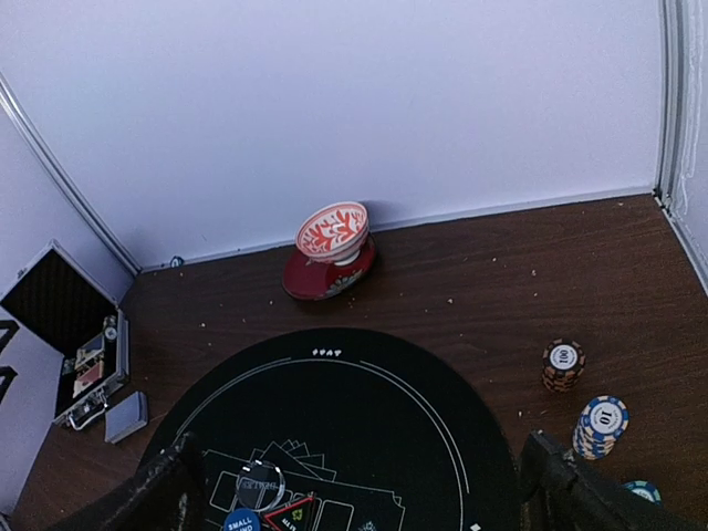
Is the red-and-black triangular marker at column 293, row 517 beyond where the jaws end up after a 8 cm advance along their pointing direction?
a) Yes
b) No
a)

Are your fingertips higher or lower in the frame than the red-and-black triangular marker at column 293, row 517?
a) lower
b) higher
b)

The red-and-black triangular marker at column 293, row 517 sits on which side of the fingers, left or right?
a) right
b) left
b)

